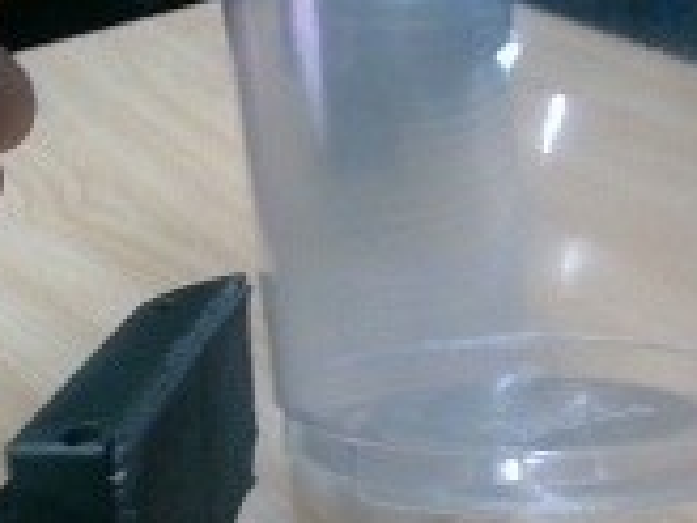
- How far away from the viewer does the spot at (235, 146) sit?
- 47.9 cm
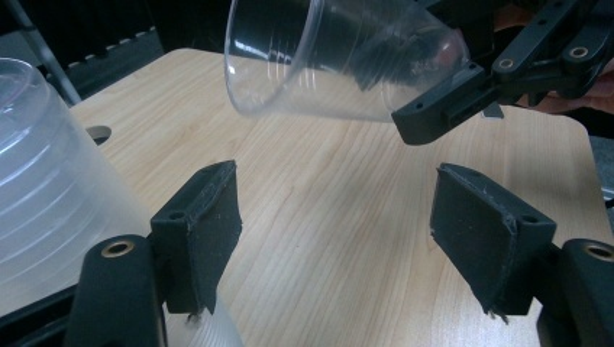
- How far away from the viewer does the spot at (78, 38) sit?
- 183.7 cm
